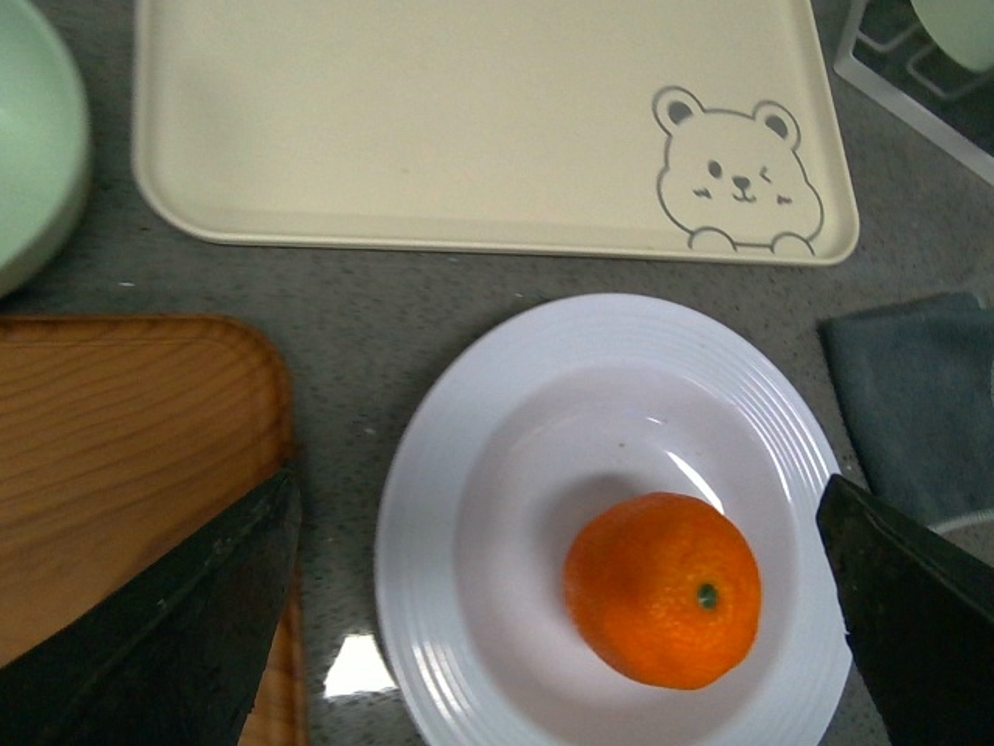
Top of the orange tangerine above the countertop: 7 centimetres
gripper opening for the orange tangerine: 7 centimetres
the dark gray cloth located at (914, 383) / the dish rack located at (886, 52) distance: 23 centimetres
